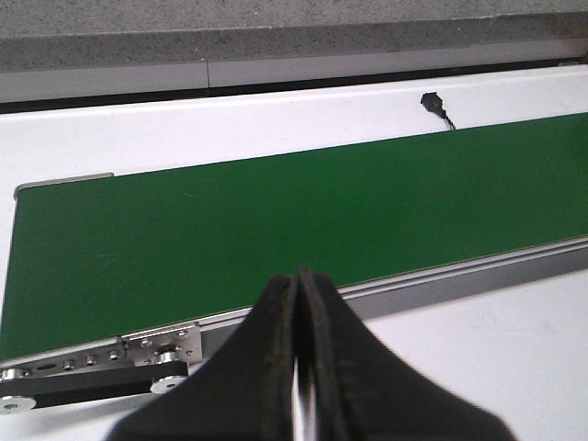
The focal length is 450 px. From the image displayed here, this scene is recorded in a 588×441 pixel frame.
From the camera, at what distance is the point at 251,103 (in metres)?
0.582

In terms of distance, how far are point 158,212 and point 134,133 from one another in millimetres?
191

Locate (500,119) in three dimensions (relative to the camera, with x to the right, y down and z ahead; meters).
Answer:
(0.272, -0.106, 0.602)

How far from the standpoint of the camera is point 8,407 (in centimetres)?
28.3

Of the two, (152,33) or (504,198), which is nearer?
(504,198)

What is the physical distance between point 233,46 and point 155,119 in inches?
5.06

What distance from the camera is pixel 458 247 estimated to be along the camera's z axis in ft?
1.231

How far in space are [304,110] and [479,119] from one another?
0.231 meters

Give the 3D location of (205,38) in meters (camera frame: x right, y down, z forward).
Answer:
(-0.101, -0.184, 0.514)

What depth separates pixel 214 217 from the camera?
0.377 m

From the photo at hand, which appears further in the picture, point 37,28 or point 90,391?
point 37,28

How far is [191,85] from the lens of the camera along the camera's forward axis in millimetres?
570

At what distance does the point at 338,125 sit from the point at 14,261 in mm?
377

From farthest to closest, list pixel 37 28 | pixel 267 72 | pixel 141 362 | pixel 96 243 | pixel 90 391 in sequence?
pixel 267 72
pixel 37 28
pixel 96 243
pixel 141 362
pixel 90 391

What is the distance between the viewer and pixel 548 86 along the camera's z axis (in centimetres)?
65.9

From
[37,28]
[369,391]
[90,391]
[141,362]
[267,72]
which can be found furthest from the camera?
[267,72]

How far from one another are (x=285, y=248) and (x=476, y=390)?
0.195 metres

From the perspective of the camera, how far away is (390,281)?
0.355 m

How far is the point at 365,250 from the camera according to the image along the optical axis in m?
0.366

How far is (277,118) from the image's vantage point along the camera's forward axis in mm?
567

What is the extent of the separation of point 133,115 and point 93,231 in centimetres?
23.1

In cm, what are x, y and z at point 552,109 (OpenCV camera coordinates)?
(35.4, -12.4, 62.5)

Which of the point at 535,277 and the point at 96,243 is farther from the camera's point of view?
the point at 535,277
